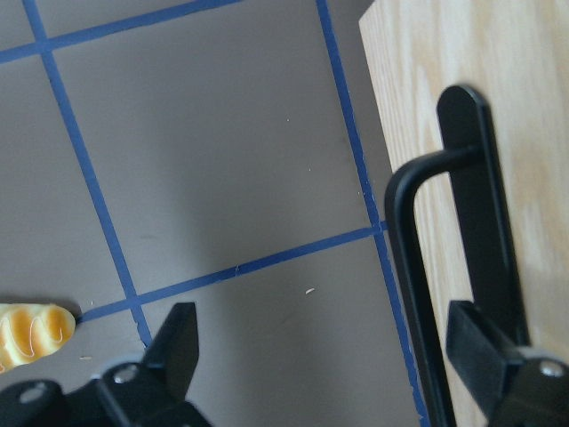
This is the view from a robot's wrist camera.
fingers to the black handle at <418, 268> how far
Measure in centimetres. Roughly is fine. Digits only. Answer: 4
